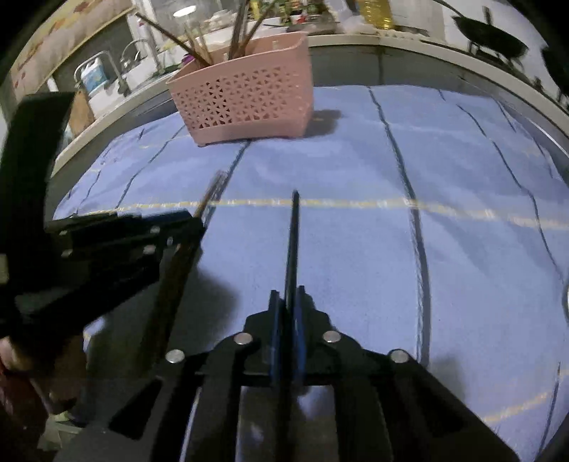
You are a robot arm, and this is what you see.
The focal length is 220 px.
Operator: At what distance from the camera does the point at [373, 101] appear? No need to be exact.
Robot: 27 centimetres.
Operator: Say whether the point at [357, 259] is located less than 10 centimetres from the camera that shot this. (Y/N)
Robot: N.
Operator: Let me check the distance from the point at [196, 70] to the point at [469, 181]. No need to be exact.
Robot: 35 centimetres.
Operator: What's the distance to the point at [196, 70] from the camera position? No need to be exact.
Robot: 22 centimetres.
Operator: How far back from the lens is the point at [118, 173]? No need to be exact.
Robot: 28 centimetres.
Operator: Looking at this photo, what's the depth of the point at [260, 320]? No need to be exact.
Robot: 9 centimetres.
